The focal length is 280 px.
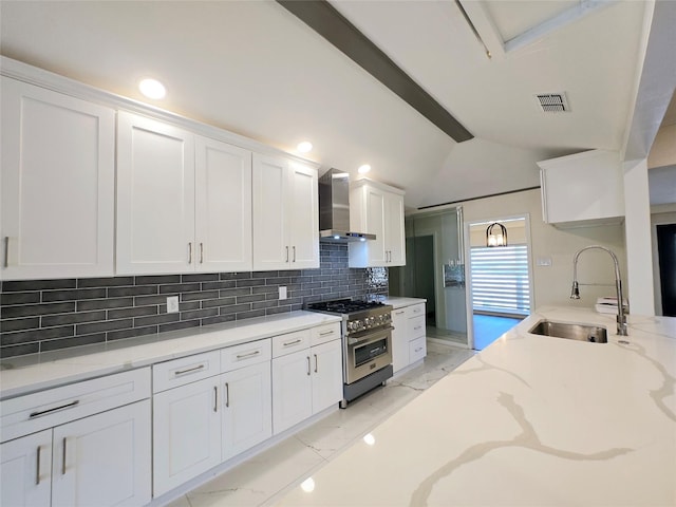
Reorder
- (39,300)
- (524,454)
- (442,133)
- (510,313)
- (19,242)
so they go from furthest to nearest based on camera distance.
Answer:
(510,313) > (442,133) > (39,300) > (19,242) > (524,454)

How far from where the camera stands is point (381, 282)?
14.3ft

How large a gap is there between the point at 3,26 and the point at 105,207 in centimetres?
94

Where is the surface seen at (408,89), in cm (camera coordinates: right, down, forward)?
(60, -140, 238)

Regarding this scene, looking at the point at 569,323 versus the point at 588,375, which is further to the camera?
the point at 569,323

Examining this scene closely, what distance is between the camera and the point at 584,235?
351 cm

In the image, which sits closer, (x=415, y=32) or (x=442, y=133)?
(x=415, y=32)

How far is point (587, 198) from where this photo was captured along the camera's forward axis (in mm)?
2830

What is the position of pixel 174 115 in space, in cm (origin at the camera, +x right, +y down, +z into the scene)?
(-114, -96, 195)

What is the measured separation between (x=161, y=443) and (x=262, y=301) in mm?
1347

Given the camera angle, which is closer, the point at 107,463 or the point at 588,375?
the point at 588,375

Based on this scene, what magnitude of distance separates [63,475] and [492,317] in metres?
7.94

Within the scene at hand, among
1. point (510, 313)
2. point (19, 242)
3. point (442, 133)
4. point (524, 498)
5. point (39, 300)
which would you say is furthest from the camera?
point (510, 313)

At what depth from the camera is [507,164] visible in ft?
12.2

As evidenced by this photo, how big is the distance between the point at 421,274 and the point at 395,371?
2.35m

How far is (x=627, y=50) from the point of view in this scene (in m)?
1.47

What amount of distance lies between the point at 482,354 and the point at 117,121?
2540 millimetres

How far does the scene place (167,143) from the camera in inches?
76.5

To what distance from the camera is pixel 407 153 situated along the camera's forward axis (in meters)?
3.48

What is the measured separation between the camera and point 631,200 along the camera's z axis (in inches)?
97.3

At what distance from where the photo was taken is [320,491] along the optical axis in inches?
23.2

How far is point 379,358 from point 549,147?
3.00m

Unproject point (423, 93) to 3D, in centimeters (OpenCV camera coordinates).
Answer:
(75, -141, 246)
